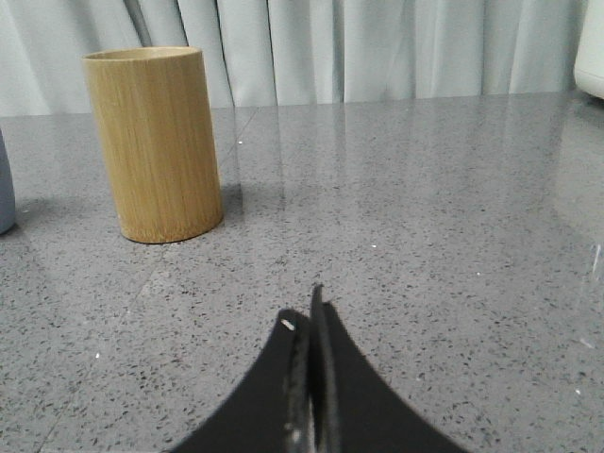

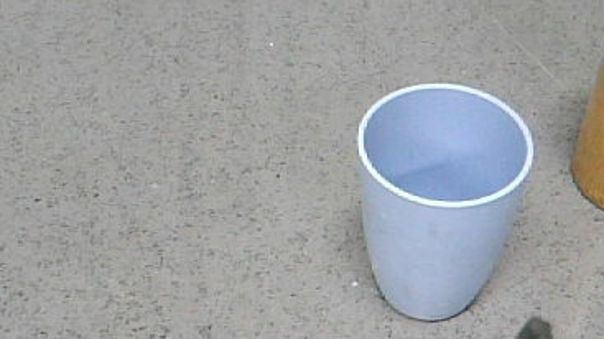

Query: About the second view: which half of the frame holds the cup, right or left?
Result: right
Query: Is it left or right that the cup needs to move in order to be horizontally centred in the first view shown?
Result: right
